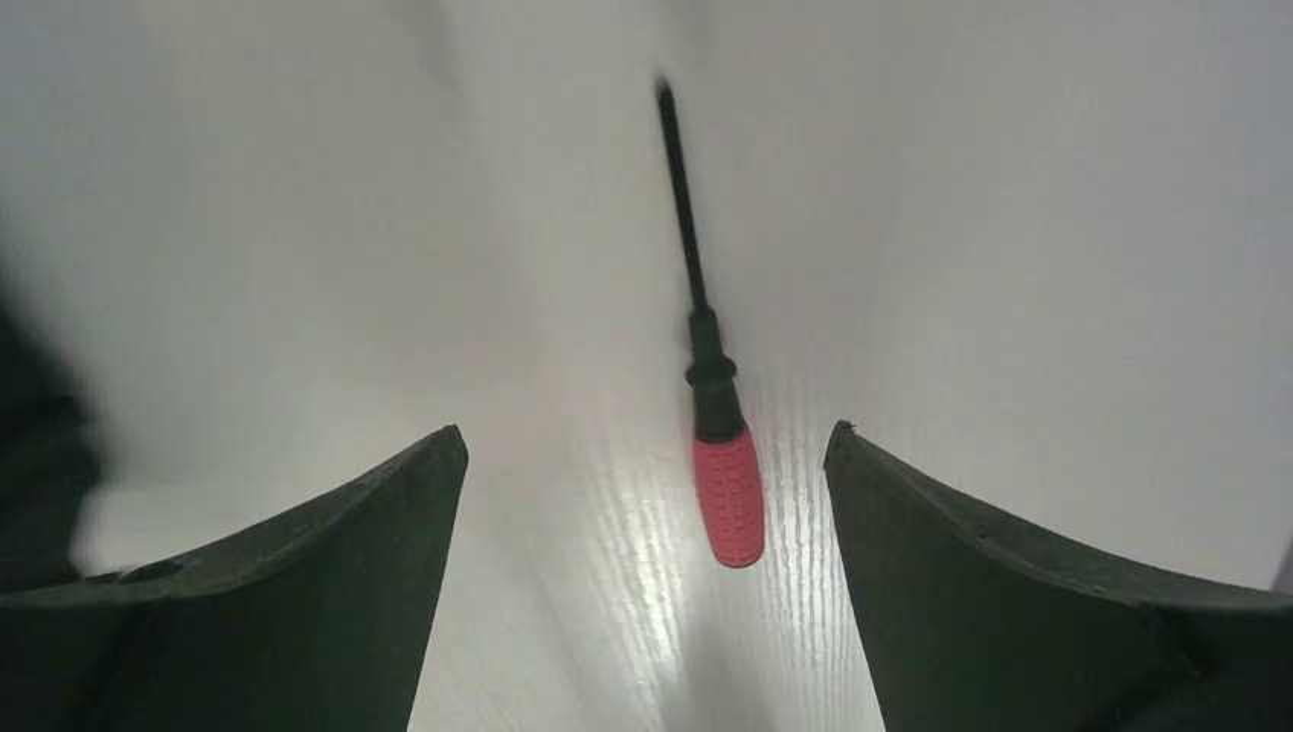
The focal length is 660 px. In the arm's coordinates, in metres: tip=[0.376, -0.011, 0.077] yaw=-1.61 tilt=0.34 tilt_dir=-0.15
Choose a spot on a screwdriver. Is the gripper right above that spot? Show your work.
Screwdriver: pixel (729, 484)
Spot straight below the gripper: (637, 310)
Offset right in the picture: about 0.030 m
Offset up in the picture: about -0.059 m
Picture right, in the arm's axes = (cos(yaw), sin(yaw)) = (cos(-1.61), sin(-1.61)) = (-0.039, -0.999)
Picture up, in the arm's axes = (-sin(yaw), cos(yaw)) = (0.999, -0.039)
Move = offset right * picture right + offset up * picture up = 0.030 * (-0.039, -0.999) + (-0.059) * (0.999, -0.039) = (-0.060, -0.028) m
Goal = tip + move = (0.376, -0.011) + (-0.060, -0.028) = (0.316, -0.039) m
Distance to move = sqrt((-0.060)^2 + (-0.028)^2) = 0.066 m
Lined up (within 0.02 m)? 0.066 >= 0.02, so no
